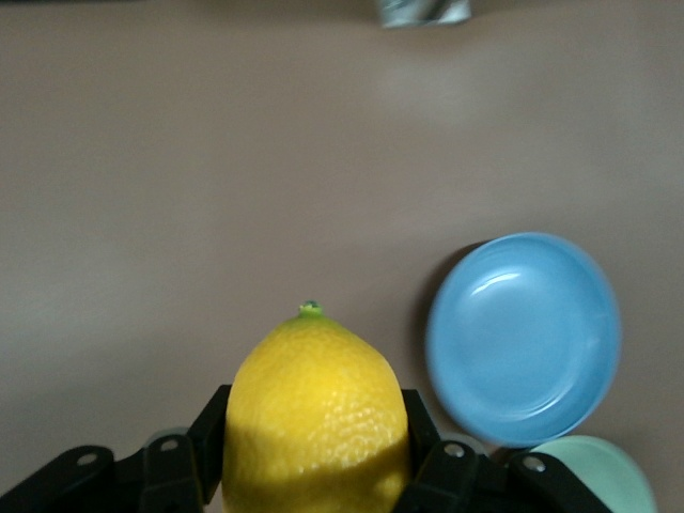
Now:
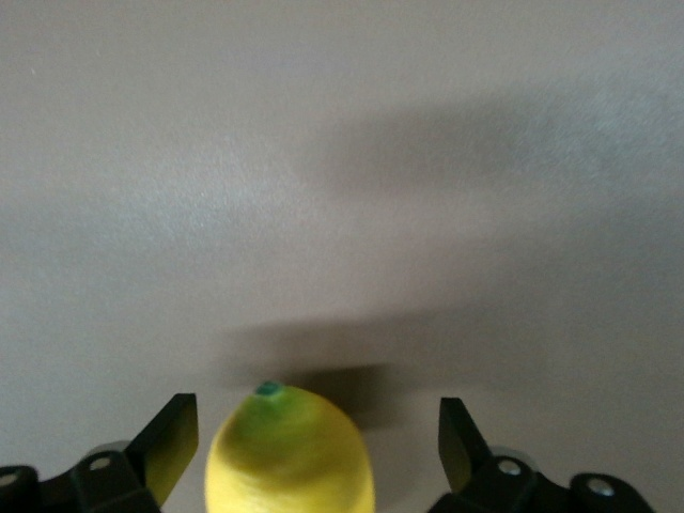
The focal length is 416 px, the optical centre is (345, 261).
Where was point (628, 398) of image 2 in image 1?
[144, 412]
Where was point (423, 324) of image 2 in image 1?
[22, 381]
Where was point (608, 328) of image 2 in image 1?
[128, 375]
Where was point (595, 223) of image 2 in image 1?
[115, 322]
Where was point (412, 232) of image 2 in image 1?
[14, 331]
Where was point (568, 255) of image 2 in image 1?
[102, 338]
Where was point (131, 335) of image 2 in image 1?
out of view
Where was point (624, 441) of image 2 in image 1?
[145, 437]
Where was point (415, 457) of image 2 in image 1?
[18, 465]
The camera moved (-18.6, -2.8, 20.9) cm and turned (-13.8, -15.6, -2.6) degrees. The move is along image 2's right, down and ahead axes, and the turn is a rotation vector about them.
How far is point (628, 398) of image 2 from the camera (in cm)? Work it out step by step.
In image 1: (144, 412)
Lens distortion: small
With the camera's turn undone = (144, 412) rotated by (13.8, 15.6, 2.6) degrees = (273, 292)
Disparity in x = 273 - 628 = -355 px
Pixels from centre = 273 - 345 = -72 px
Depth = (focal length · move right - pixels from centre · move ahead) / disparity = (416 · (-18.6) - (-72) · 20.9) / (-355) = (-7737.6 - (-1504.8)) / (-355) = -6232.8 / (-355) = 17.6 cm
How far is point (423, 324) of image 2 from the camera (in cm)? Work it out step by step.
In image 1: (22, 381)
Lens distortion: small
With the camera's turn undone = (22, 381) rotated by (13.8, 15.6, 2.6) degrees = (180, 258)
Disparity in x = 180 - 423 = -243 px
Pixels from centre = 180 - 345 = -165 px
Depth = (focal length · move right - pixels from centre · move ahead) / disparity = (416 · (-18.6) - (-165) · 20.9) / (-243) = (-7737.6 - (-3448.5)) / (-243) = -4289.1 / (-243) = 17.7 cm
